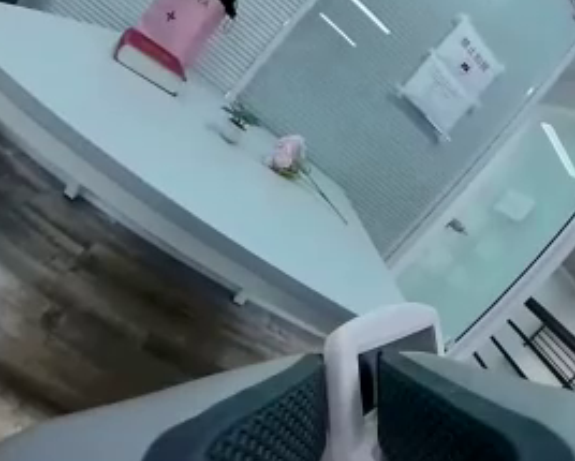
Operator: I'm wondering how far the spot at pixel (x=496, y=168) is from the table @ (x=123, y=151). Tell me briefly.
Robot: Best guess: 2.08 m.
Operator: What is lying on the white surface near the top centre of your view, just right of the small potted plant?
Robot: A pink flower with a long stem
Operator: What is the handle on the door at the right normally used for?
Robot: It is used to open and close the door.
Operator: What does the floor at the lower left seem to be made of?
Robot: Wood or wood-look planks
